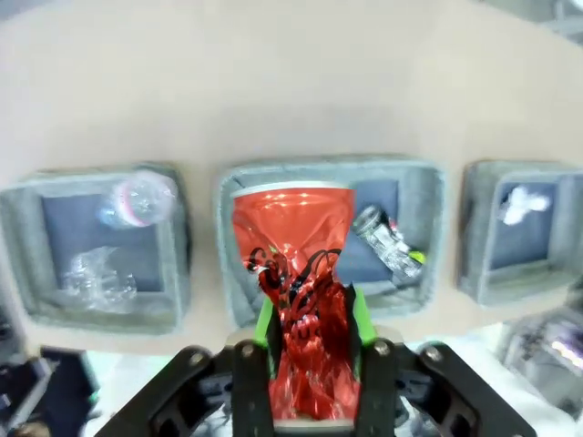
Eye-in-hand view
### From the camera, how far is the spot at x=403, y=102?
17.1 inches.

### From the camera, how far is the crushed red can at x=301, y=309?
5.2 inches.

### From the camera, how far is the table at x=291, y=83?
16.3 inches.

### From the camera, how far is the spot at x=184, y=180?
17.1 inches.

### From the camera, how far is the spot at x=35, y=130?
15.2 inches.

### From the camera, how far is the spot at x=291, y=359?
5.1 inches.

